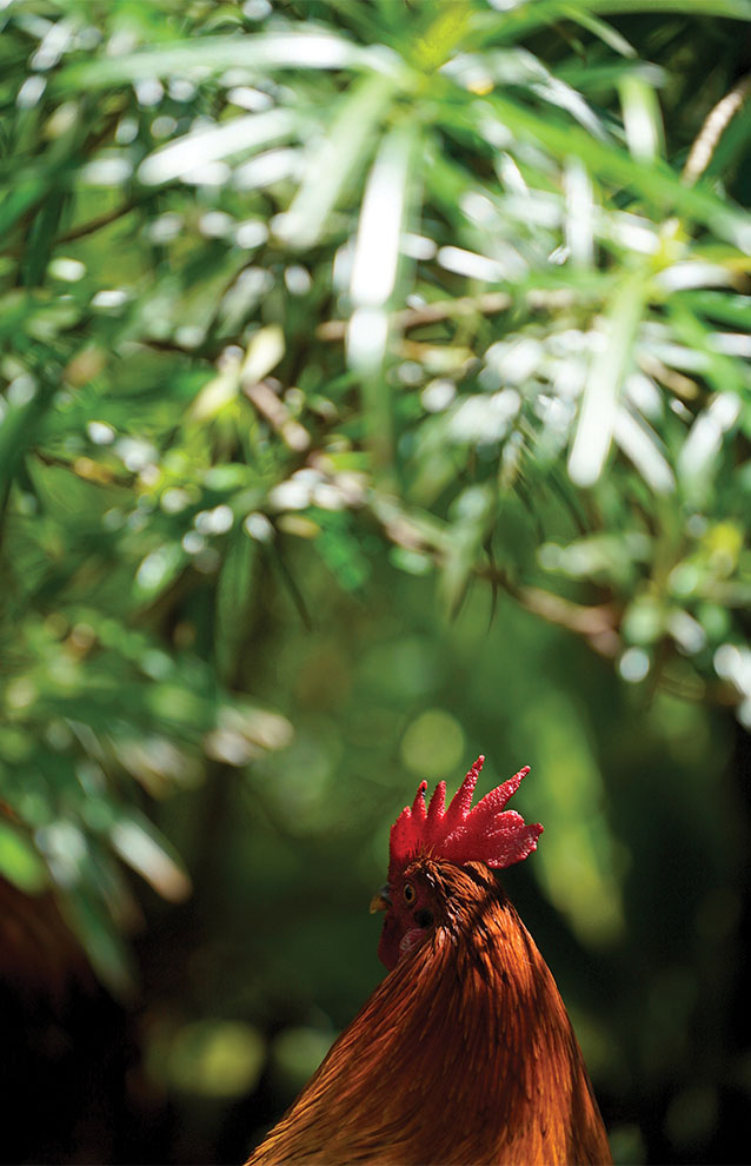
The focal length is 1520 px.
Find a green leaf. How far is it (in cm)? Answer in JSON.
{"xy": [606, 381], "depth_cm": 89.8}
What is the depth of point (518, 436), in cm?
110.3
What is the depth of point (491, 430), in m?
1.07
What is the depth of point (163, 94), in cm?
106.5
